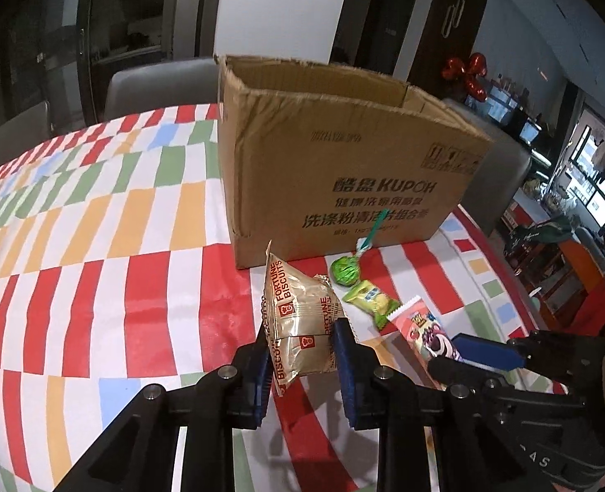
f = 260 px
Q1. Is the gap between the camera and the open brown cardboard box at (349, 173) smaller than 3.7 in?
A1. no

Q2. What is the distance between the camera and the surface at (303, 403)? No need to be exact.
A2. ~6 in

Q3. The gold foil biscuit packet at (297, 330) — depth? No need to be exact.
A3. ~4 in

